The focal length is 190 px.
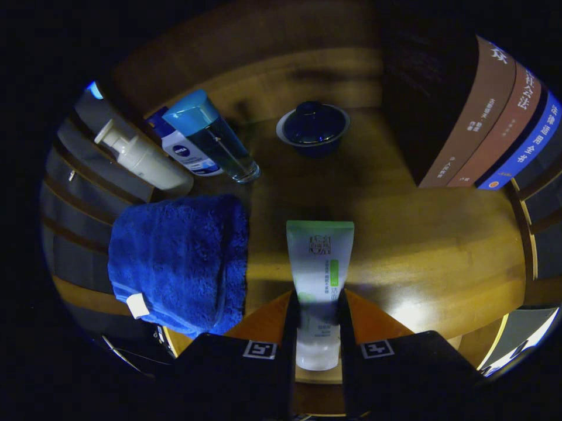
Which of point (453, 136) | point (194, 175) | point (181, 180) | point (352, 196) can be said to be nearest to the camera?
point (453, 136)

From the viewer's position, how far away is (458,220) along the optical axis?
0.131 m

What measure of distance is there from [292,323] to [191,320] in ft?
0.304

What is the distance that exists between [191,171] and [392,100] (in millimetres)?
287

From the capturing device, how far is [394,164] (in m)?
0.180

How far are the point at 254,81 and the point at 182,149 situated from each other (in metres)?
0.134

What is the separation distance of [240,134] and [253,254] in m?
0.214

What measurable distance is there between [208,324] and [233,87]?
0.308 meters

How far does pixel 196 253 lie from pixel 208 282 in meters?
0.027

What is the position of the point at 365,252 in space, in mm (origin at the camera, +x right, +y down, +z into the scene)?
(74, 44, 155)

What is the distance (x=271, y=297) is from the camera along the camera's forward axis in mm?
166

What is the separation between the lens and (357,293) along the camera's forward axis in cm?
14.2

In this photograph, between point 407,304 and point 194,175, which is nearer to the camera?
point 407,304

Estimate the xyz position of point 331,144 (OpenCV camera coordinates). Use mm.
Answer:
(46, -75, 174)

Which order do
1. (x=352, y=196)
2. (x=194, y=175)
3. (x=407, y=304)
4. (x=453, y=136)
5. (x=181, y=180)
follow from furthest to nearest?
1. (x=194, y=175)
2. (x=181, y=180)
3. (x=352, y=196)
4. (x=407, y=304)
5. (x=453, y=136)

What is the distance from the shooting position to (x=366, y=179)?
7.22 inches

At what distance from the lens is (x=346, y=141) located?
21.2 centimetres

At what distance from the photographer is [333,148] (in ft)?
0.628

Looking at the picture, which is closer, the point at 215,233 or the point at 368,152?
the point at 215,233

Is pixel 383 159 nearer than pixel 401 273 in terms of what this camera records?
No

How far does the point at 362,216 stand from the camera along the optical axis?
169 millimetres

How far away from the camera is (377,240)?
15.5cm

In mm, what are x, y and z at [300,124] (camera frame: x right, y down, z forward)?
(15, -96, 170)
